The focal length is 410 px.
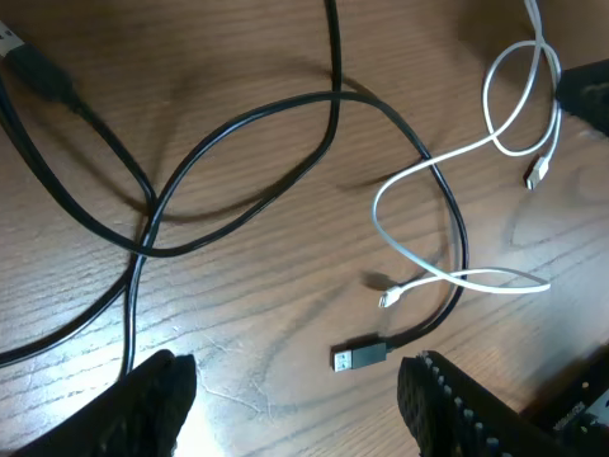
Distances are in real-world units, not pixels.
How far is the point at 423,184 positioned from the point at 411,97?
5.9 centimetres

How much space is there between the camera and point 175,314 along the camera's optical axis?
209 mm

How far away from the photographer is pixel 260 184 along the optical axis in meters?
0.225

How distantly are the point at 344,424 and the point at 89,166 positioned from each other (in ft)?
0.717

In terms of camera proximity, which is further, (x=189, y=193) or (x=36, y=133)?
(x=189, y=193)

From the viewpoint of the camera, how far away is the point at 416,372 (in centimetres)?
9.3

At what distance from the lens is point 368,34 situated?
251mm

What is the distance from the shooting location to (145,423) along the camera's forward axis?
7.6 centimetres

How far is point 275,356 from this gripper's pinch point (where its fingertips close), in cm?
15.2

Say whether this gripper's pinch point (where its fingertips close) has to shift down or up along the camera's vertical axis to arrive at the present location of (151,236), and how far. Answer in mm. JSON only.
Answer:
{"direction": "up", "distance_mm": 30}

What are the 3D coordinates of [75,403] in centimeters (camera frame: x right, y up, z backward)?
(-10.7, -8.2, -18.9)

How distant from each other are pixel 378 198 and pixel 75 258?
0.176 m

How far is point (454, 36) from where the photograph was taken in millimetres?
287

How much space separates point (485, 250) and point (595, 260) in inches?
6.76

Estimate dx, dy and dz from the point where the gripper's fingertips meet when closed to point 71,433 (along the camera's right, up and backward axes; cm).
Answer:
(-3.1, 0.4, 3.6)

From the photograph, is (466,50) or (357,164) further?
(466,50)

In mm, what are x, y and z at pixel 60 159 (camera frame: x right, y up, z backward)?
(-106, 30, -177)

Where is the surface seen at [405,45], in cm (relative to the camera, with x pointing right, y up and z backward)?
(6.5, 11.8, -26.6)

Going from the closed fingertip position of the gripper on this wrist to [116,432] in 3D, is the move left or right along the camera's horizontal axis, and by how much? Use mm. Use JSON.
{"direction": "left", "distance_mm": 27}

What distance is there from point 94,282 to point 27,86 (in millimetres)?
88

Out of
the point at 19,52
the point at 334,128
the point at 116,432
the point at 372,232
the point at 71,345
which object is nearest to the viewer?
the point at 116,432

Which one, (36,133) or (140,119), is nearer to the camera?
(36,133)

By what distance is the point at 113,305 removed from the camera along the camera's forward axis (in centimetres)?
19.3

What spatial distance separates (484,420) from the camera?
63mm

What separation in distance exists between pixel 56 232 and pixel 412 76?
22.7cm

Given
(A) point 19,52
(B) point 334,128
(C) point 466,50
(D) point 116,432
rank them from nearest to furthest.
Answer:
(D) point 116,432 → (A) point 19,52 → (B) point 334,128 → (C) point 466,50

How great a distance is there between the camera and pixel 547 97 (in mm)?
346
